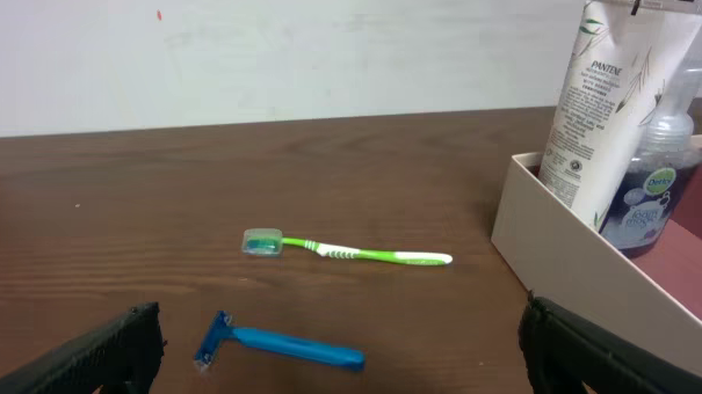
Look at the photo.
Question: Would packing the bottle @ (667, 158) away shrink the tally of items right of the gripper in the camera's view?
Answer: yes

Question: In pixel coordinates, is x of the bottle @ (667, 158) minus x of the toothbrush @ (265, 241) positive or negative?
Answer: positive

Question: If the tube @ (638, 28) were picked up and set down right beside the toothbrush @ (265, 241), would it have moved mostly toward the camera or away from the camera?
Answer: away from the camera

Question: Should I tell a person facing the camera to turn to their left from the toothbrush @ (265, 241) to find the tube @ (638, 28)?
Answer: yes

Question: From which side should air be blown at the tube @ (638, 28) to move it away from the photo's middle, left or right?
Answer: left

